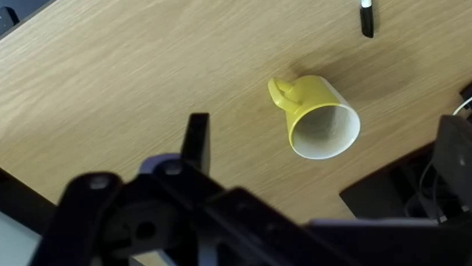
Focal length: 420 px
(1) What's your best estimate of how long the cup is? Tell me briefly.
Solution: The longest side of the cup is approximately 12.2cm.
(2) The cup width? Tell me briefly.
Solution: The width across the cup works out to 8.5cm.
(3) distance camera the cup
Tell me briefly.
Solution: Measured from the camera, the cup is 56.6cm away.
